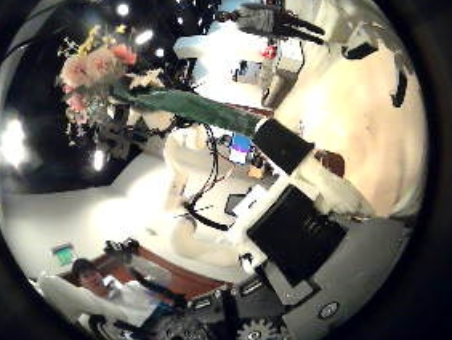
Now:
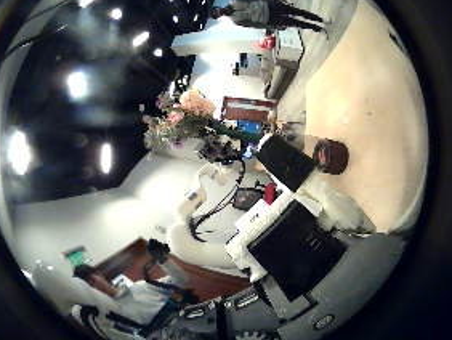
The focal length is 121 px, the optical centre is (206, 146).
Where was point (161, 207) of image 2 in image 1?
[151, 209]
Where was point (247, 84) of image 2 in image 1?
[245, 91]
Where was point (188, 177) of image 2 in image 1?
hidden
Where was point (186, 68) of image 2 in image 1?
[186, 71]
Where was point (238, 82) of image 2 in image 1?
[236, 89]
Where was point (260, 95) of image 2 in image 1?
[257, 103]
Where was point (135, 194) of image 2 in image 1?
[124, 193]
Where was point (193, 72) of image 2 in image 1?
[192, 76]
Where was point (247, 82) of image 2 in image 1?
[245, 90]
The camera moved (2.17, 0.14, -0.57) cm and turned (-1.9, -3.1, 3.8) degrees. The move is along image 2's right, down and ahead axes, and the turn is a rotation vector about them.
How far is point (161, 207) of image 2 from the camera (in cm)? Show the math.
Match in image 1: (151, 209)
Lens distortion: too large to triangulate
Depth by eye ≈ 209.4 cm
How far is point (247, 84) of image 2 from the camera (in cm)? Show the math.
Match in image 1: (245, 91)
Lens distortion: too large to triangulate
Depth by eye ≈ 414.8 cm
